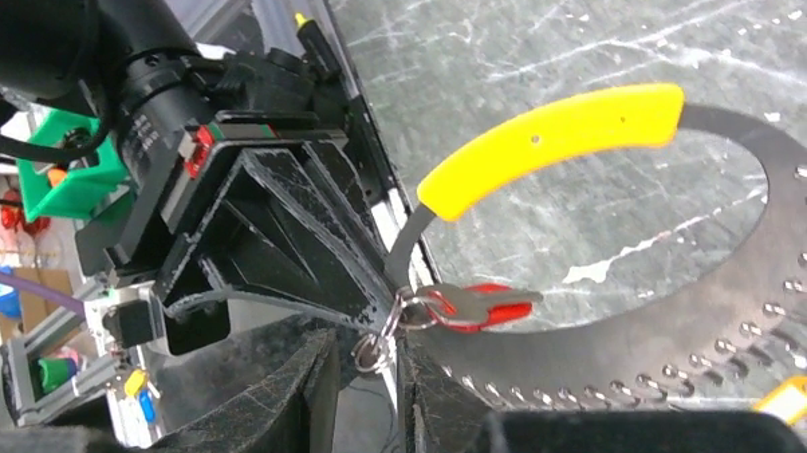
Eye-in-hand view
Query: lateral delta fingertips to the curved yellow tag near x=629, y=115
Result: Right 71 mm
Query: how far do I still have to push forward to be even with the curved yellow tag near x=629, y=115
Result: Roughly 47 mm
